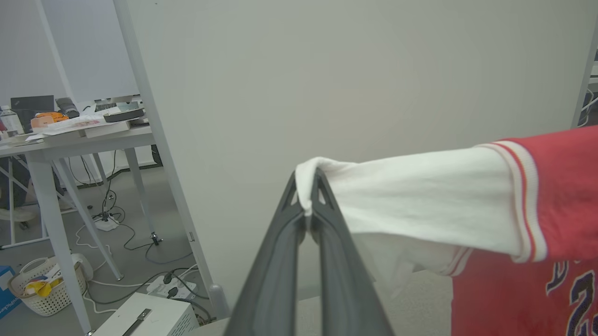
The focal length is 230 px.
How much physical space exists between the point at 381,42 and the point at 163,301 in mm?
966

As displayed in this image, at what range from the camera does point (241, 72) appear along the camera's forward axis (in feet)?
1.618

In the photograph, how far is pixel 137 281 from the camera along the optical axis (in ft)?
3.288

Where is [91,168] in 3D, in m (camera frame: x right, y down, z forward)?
(-1.760, 0.001, 1.872)

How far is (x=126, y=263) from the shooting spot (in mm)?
1119

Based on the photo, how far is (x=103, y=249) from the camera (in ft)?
3.275

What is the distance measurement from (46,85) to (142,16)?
1.981 meters

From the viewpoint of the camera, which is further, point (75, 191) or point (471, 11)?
point (75, 191)

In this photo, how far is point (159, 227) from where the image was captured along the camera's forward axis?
54.65 inches

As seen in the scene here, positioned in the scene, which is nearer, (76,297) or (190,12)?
(190,12)

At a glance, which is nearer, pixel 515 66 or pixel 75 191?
pixel 515 66

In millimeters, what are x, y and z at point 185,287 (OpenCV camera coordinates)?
(-456, 482, 915)

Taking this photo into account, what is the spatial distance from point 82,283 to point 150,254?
28.2 centimetres

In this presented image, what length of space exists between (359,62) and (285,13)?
0.623ft

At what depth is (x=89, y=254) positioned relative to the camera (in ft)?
3.918

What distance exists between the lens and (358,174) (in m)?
0.138

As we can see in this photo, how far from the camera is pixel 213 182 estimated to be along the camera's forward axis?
575mm
